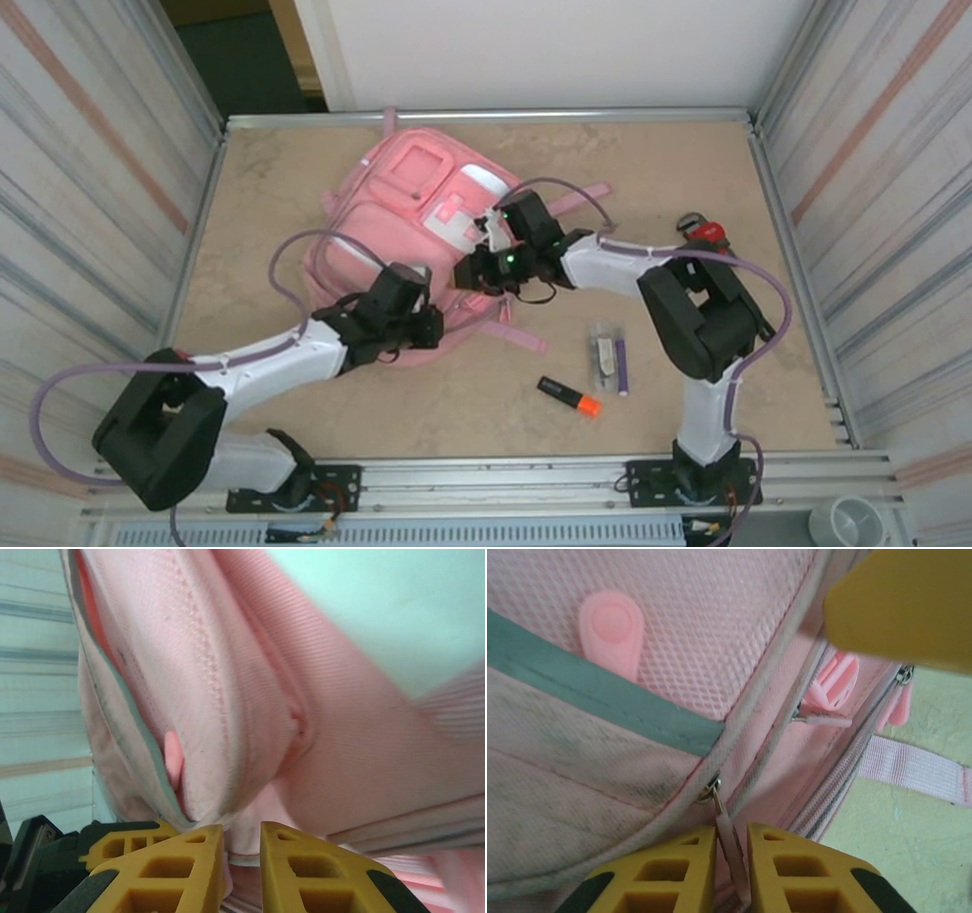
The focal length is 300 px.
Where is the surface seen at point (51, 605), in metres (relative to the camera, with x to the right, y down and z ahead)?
(-0.305, -0.199, 0.475)

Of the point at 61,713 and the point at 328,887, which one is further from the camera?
the point at 61,713

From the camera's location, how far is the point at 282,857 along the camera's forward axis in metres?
0.07

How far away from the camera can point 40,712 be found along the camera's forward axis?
1.787 ft

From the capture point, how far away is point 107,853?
148mm

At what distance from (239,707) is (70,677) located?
0.56 m

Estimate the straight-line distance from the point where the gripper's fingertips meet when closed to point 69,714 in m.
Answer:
0.59

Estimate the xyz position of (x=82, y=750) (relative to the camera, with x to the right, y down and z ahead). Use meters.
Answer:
(-0.335, 0.045, 0.626)

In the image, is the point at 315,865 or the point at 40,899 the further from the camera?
the point at 40,899

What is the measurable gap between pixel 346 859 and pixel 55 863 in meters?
0.14

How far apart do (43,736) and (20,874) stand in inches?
20.01

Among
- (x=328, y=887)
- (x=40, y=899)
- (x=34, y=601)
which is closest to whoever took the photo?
(x=328, y=887)

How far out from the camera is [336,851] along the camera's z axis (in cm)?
7.2

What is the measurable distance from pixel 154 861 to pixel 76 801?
28.11 inches

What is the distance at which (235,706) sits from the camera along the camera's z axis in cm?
8.6

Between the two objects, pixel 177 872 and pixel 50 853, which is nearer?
pixel 177 872

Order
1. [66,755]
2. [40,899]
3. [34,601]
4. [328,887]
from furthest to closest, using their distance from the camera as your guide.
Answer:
1. [66,755]
2. [34,601]
3. [40,899]
4. [328,887]

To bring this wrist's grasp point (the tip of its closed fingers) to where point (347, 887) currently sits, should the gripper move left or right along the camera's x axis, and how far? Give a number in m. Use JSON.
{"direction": "right", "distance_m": 0.020}

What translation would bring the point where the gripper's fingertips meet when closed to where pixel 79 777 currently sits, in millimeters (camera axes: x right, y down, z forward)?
(-354, 71, 558)

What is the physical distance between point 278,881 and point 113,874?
0.04m

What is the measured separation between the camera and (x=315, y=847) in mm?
74

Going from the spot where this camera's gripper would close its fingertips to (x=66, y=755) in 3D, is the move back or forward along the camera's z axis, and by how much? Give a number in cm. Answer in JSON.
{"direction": "forward", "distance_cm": 52.1}

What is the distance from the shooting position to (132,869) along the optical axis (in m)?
0.06

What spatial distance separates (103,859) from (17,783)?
1.916 feet

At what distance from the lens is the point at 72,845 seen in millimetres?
149

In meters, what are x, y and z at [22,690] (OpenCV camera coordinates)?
(-0.376, -0.067, 0.511)

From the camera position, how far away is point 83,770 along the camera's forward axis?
0.65 m
